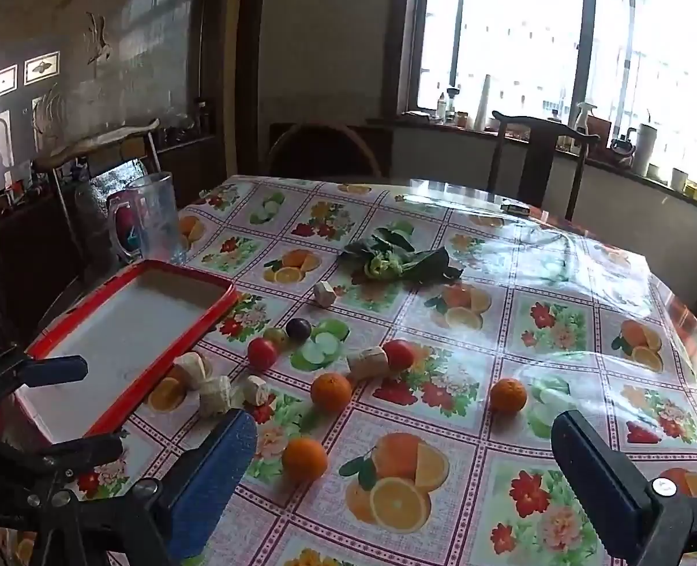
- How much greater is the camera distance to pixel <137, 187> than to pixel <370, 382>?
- ~117 mm
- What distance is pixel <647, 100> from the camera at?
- ~1031 mm
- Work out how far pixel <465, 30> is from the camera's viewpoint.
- ~1399 mm
